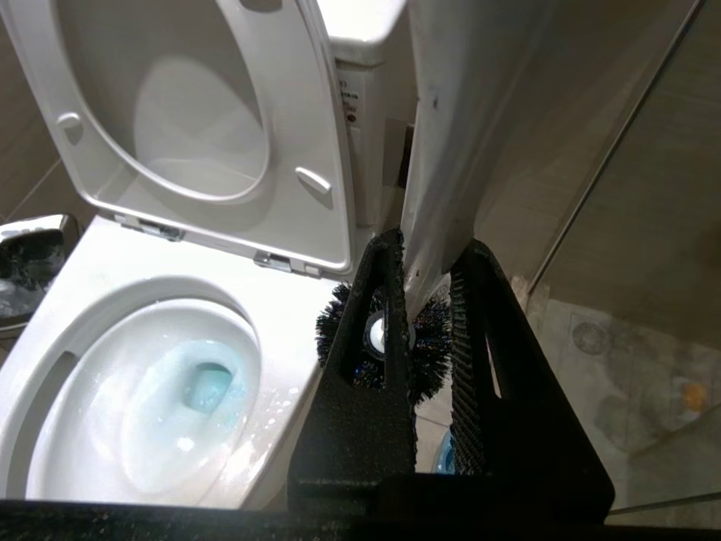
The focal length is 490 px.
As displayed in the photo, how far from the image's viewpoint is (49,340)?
2.114ft

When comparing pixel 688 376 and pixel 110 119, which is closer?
pixel 110 119

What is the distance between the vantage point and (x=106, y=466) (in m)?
0.69

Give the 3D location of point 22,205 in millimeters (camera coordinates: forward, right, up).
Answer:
(950, -650, 125)

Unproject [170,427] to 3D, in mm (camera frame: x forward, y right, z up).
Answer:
(749, -291, -241)

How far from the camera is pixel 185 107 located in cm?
55.0

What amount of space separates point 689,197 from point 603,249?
185 millimetres

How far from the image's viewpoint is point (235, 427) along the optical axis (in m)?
0.72

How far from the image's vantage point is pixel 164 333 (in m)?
0.76

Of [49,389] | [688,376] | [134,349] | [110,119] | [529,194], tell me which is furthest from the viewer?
[688,376]

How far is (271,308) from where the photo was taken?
0.66 meters

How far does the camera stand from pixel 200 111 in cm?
54.7

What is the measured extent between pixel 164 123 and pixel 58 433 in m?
0.44

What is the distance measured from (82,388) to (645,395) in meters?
1.03

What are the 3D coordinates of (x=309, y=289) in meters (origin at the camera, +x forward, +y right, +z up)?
(0.669, -0.069, -0.026)

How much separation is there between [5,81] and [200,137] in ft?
1.77

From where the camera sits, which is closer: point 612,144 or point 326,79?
point 326,79

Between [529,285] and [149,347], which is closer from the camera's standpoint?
[149,347]

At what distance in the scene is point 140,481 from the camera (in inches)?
27.30

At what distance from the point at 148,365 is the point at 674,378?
102.3 centimetres

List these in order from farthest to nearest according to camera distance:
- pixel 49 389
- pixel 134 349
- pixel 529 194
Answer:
pixel 529 194 → pixel 134 349 → pixel 49 389

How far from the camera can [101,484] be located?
0.67 metres

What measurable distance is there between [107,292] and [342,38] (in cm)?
48.1
